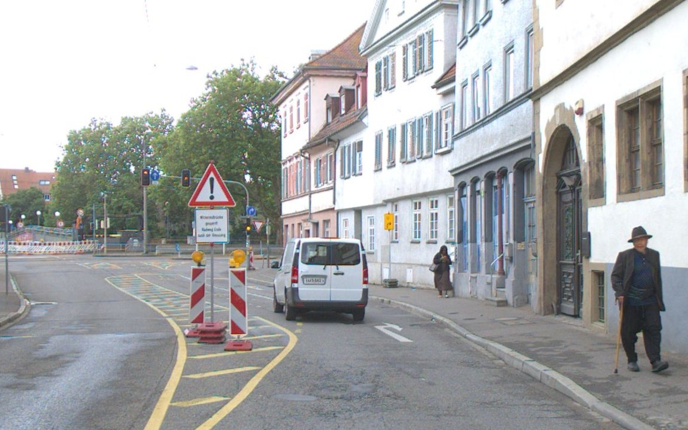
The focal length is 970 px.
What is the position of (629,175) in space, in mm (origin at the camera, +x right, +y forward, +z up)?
(4583, 15457, 601)

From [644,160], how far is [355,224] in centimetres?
3381

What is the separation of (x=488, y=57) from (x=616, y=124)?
39.4 ft

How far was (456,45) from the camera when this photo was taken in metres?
35.7

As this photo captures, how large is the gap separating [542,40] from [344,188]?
28969 mm

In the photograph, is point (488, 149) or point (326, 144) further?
point (326, 144)

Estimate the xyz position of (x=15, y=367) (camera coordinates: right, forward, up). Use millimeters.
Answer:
(-4632, 13652, -2047)

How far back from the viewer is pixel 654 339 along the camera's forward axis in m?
11.7

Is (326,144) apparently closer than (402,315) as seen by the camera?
No

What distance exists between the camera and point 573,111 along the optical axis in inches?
724

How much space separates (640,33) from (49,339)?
1187 centimetres

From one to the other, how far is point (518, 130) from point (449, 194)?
1200cm

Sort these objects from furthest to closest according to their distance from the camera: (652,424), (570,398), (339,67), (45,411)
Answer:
(339,67)
(570,398)
(45,411)
(652,424)

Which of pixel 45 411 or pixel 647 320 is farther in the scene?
pixel 647 320

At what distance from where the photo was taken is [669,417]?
8992 mm

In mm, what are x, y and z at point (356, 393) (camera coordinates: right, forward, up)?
(146, 11087, -1966)

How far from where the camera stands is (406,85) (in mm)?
39957

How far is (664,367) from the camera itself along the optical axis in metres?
11.4

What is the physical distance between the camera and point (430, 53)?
37.5 metres

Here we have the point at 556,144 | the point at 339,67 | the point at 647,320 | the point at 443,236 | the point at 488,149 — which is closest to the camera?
the point at 647,320

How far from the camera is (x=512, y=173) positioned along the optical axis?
2408 cm

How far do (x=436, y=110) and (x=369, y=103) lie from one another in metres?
9.04

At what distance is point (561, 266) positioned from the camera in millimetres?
20543
